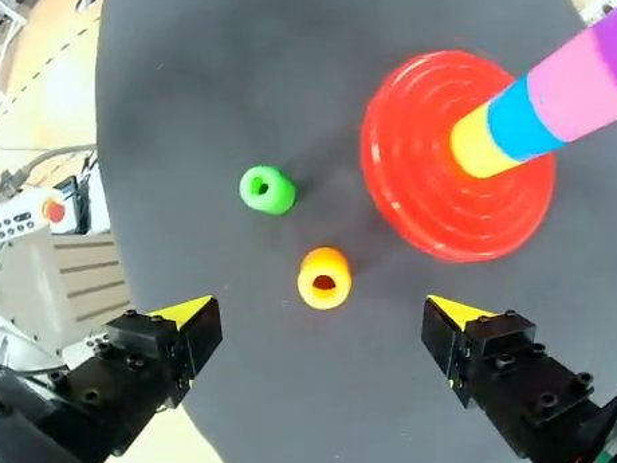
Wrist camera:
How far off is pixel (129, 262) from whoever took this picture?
Relative to the camera, pixel (129, 262) sits at a depth of 21.8 cm.
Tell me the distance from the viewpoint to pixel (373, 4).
Seen from the camera, pixel (373, 4) lies at a depth of 19.5 cm.
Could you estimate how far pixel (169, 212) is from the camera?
The distance from the camera to pixel (169, 212) is 21.3 cm.
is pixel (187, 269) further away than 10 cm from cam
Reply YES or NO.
YES
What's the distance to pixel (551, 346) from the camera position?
The camera is separated from pixel (551, 346) by 18.8 cm.
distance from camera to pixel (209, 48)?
The z-distance from the camera to pixel (209, 48) is 20.8 cm.
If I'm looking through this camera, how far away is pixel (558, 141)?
Pixel (558, 141) lies at roughly 8.9 cm from the camera.
